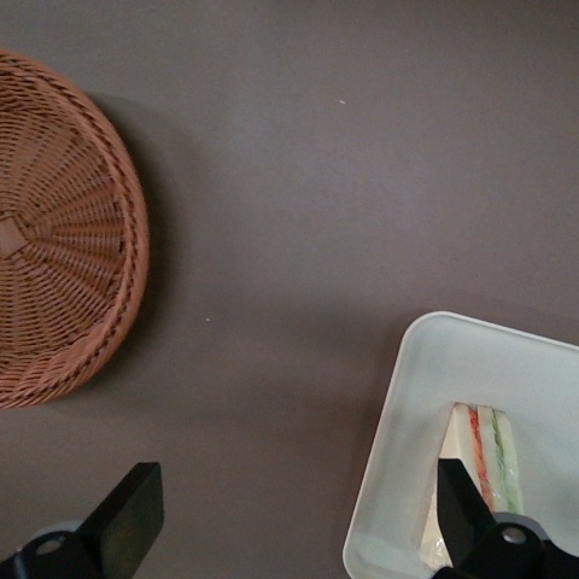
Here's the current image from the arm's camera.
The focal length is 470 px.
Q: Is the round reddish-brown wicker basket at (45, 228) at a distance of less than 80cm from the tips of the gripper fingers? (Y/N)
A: Y
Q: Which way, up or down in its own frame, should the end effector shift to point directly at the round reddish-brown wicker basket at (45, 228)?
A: up
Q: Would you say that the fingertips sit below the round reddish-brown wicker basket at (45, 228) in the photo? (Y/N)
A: Y
